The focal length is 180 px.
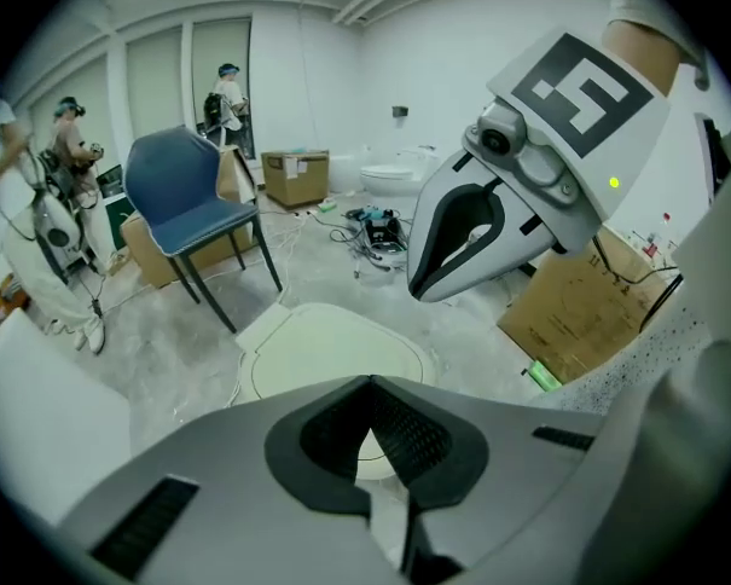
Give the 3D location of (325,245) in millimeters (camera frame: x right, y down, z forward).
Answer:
(-278, -324, 1244)

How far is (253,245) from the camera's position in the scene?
1.18m

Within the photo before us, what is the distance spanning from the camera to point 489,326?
0.84 metres

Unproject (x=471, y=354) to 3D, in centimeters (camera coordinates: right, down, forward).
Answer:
(47.2, 28.0, 73.1)

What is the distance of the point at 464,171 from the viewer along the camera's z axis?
0.11m

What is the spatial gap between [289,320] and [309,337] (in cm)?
5.4

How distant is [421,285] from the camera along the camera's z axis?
0.15m

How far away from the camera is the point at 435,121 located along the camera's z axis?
138.3cm

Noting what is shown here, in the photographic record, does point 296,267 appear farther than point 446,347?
Yes

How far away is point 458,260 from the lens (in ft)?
0.39

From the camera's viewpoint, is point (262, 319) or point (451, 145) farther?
point (451, 145)

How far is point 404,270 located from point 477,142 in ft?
3.40

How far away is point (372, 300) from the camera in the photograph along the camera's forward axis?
92.2cm

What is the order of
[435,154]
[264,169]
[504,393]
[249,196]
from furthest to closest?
1. [264,169]
2. [435,154]
3. [249,196]
4. [504,393]

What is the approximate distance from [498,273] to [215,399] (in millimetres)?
846

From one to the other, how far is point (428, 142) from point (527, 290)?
6.044 feet

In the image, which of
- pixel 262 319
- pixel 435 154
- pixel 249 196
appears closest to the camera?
pixel 262 319

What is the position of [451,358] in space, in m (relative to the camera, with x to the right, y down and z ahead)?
(0.364, 0.283, 0.719)

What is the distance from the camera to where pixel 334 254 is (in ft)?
3.87

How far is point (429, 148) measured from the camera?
4.589 feet

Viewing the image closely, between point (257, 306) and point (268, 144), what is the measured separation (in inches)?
99.18

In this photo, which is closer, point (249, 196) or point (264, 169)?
point (249, 196)

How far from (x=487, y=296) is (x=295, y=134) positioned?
3029 mm
